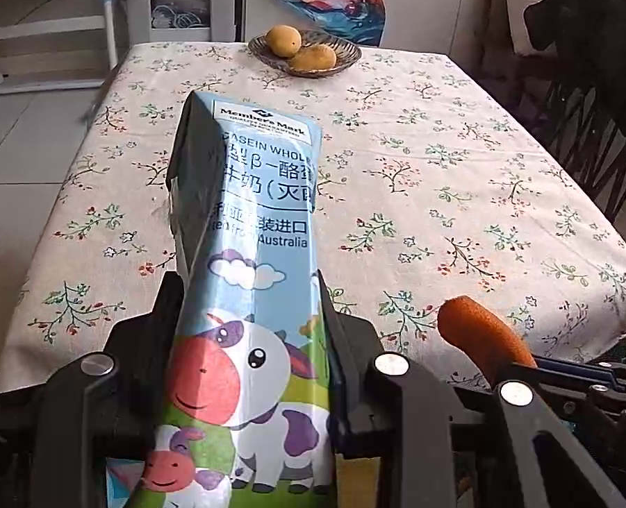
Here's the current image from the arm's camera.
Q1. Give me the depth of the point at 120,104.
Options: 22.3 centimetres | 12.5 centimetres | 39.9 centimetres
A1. 39.9 centimetres

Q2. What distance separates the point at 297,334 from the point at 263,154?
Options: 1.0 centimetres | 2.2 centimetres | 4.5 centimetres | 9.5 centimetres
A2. 4.5 centimetres

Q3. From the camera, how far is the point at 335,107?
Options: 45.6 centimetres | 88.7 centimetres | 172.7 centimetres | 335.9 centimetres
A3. 45.6 centimetres

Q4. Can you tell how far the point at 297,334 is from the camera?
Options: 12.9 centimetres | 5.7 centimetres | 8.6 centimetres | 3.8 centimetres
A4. 8.6 centimetres

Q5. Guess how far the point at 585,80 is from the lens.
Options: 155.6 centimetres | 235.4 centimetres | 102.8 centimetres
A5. 102.8 centimetres

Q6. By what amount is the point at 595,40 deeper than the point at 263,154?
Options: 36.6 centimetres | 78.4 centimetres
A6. 78.4 centimetres

